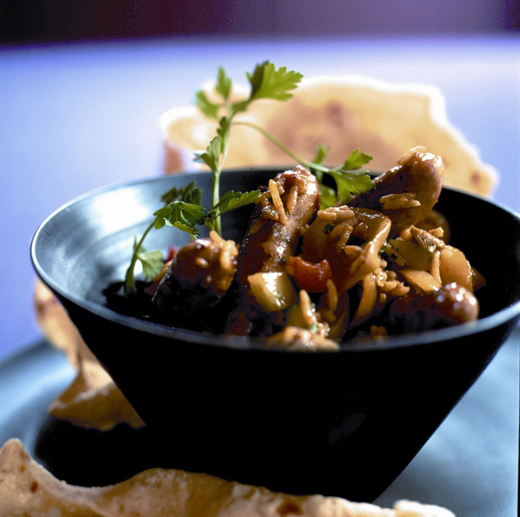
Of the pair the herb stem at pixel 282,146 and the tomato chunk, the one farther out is the herb stem.
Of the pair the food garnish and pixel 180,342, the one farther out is the food garnish.
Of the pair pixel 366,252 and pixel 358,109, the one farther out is pixel 358,109.
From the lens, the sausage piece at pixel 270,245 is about 32 centimetres away.
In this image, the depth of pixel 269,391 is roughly 28 centimetres.
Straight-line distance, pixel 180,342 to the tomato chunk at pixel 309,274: 6 centimetres.
